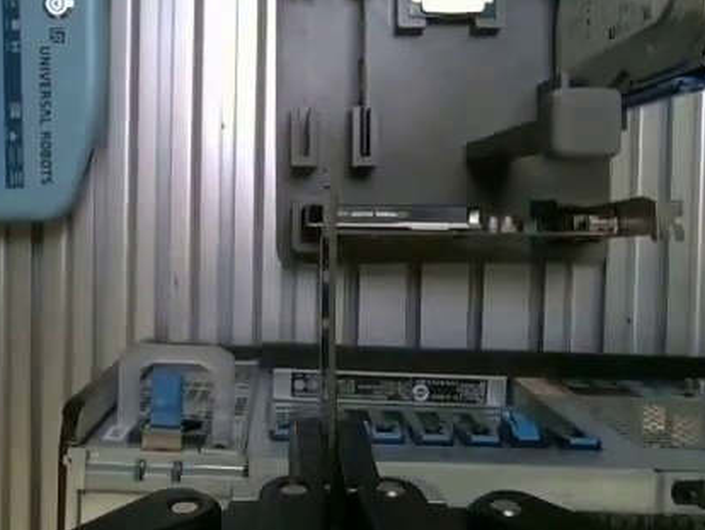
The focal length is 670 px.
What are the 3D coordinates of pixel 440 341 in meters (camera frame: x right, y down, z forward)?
(0.055, 0.048, 0.437)

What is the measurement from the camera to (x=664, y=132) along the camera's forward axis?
0.447 m

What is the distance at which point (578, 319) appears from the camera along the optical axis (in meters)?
0.448

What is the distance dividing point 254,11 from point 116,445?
11.10 inches

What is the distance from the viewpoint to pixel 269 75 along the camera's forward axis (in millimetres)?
417

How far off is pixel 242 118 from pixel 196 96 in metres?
0.033

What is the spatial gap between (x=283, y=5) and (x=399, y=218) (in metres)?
0.164

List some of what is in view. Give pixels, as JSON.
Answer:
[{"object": "ram", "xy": [326, 316]}]

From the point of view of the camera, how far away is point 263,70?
41.8cm

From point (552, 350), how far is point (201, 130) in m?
0.263

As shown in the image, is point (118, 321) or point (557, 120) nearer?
point (557, 120)

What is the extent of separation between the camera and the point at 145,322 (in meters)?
0.413

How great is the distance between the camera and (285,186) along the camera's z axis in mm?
414

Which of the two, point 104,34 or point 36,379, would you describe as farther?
point 36,379

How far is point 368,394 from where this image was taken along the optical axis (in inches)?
16.34

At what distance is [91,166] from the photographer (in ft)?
1.329

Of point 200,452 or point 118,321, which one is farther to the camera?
point 118,321

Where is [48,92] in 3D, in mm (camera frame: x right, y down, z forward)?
(-173, -98, 361)
